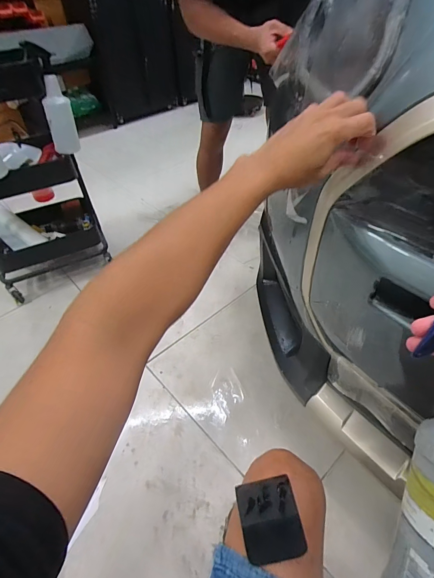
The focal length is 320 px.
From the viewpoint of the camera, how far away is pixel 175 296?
0.266m

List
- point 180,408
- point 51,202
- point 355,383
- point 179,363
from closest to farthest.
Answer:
point 355,383, point 180,408, point 179,363, point 51,202

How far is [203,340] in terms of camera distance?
1.167 m

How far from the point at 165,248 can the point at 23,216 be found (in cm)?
147.0

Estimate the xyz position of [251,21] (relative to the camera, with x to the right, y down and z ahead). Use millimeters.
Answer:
(111, -854, 1032)

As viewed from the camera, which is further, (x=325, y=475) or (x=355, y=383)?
(x=325, y=475)

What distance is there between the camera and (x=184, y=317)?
1.268 m

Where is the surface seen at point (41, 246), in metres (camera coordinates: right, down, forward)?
(-0.812, -0.198, 1.493)

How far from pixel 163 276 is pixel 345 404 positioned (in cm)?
53.6

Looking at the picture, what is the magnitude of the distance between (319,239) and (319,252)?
0.020 m

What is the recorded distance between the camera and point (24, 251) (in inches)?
55.68

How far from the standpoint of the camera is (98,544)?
2.565 feet

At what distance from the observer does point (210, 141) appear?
4.264 ft

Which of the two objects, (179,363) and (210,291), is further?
(210,291)

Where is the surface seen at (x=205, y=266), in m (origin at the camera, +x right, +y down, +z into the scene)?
(-0.011, -0.020, 0.290)

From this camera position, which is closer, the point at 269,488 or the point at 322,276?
the point at 269,488

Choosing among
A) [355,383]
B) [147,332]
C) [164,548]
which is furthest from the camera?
[164,548]

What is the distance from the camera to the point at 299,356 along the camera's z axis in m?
0.695

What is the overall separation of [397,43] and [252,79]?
1.006 m

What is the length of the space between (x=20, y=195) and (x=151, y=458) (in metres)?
1.208

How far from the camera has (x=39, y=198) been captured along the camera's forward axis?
1.479 meters

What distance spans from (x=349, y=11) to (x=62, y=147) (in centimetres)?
103.1

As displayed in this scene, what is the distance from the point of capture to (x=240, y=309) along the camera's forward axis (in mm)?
1304
